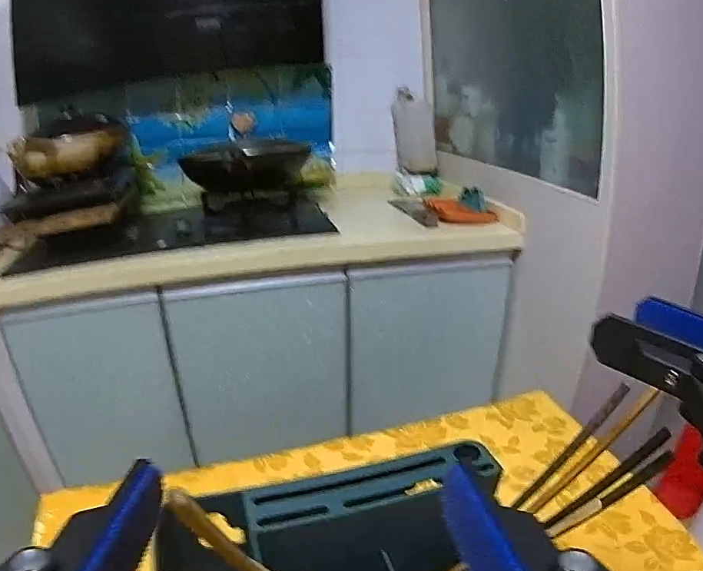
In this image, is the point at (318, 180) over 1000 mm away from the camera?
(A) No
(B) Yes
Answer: (B) Yes
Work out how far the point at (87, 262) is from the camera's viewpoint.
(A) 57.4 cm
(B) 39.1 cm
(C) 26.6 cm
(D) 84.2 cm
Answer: (D) 84.2 cm
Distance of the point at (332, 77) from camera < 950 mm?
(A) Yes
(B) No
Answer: (B) No
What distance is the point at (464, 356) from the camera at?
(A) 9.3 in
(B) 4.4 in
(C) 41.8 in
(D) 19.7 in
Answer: (C) 41.8 in
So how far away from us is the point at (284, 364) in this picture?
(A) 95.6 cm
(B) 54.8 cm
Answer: (A) 95.6 cm
